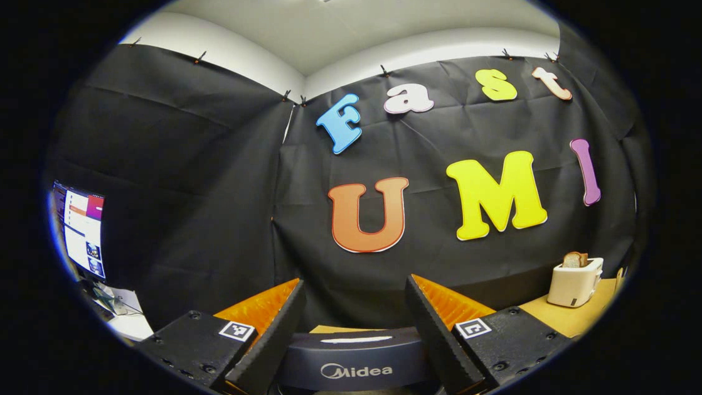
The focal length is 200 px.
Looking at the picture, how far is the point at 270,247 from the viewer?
764mm

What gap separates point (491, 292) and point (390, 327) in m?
0.35

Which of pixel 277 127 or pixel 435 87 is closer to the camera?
pixel 435 87

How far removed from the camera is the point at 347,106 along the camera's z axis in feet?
2.89

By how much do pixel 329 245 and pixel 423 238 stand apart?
0.32 metres

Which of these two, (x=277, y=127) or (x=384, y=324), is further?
(x=277, y=127)

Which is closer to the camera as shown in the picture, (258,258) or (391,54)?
(258,258)

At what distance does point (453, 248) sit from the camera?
1.686ft

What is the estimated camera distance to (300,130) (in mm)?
970

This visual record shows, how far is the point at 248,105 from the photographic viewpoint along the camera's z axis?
0.81 metres

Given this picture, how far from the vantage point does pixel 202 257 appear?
0.55 meters

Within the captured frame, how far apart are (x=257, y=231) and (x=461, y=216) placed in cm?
75.1

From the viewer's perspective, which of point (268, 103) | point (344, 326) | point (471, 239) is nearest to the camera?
point (471, 239)

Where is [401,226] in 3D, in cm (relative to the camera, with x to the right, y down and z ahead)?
(15.8, 10.3, 60.1)

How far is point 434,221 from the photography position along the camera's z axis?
1.856ft

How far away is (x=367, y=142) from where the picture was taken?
2.536 ft

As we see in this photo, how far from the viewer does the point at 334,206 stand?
28.50 inches

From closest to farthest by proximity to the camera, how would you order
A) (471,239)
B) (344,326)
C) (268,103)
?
(471,239) → (344,326) → (268,103)

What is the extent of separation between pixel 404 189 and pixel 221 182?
70.1cm

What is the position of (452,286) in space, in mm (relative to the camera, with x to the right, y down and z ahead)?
(296, 299, 476)

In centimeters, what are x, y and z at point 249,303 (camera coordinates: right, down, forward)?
(-6.4, 7.4, 9.6)

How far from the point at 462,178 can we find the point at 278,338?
64.0 centimetres

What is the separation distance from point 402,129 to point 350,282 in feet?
2.18
